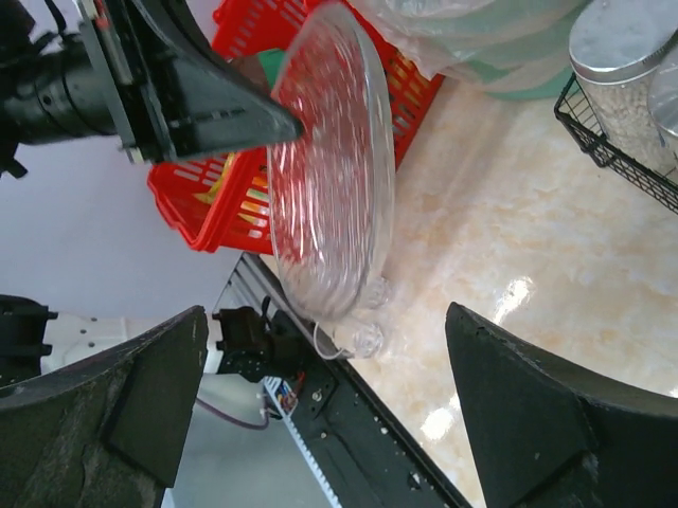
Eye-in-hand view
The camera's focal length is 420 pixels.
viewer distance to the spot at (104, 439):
3.1 inches
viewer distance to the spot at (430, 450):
17.7 inches
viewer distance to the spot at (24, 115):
10.5 inches
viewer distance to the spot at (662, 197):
14.0 inches
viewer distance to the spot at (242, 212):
18.8 inches
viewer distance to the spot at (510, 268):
17.4 inches
